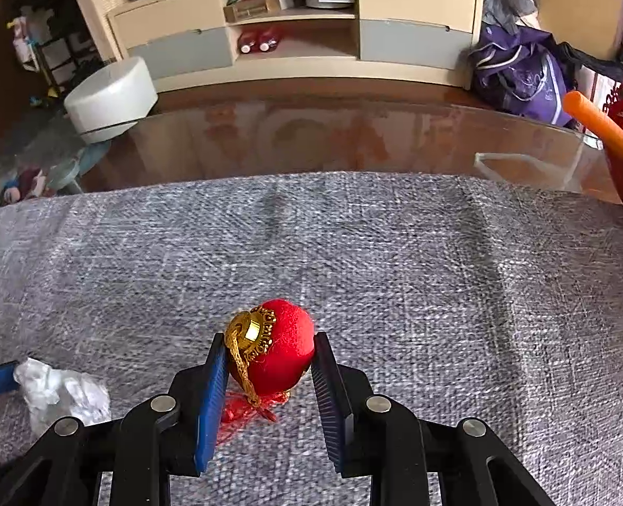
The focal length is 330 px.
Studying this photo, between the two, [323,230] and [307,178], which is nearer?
[323,230]

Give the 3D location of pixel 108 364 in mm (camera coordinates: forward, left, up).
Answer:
(142, 108, -61)

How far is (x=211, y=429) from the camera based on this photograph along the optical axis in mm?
76

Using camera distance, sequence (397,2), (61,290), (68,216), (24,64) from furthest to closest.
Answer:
(24,64) > (397,2) > (68,216) > (61,290)

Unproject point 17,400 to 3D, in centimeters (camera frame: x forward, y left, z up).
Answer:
(12.2, 17.7, -9.1)

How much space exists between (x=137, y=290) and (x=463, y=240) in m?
0.198

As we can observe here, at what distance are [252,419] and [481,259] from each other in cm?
15.1

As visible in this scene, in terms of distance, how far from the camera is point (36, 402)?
0.324 ft

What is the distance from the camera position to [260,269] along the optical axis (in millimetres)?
176

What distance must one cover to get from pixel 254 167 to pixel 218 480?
220mm

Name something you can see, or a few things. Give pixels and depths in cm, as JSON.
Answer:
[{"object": "red ball ornament", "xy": [279, 347], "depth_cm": 10.2}, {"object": "wad", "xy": [65, 392], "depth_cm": 10.6}]

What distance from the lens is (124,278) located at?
17.5 centimetres

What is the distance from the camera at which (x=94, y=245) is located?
191 mm

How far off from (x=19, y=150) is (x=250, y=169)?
1821 millimetres

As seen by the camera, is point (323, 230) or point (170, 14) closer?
point (323, 230)

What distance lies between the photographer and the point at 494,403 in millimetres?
127

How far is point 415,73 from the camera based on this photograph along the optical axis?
3.683 feet

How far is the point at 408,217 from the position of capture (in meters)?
0.196
